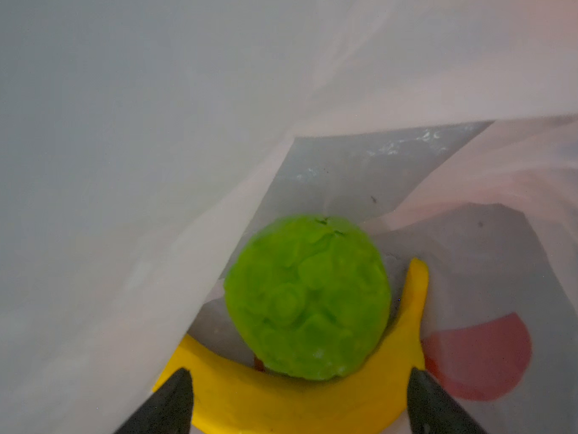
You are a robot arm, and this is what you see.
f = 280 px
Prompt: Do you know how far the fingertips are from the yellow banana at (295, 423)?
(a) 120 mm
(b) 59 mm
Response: (b) 59 mm

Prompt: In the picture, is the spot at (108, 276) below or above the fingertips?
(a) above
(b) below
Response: (a) above

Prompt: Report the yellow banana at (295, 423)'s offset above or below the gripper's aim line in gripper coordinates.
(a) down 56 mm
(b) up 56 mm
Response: (a) down 56 mm

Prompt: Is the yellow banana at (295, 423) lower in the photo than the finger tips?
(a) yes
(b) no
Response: (a) yes

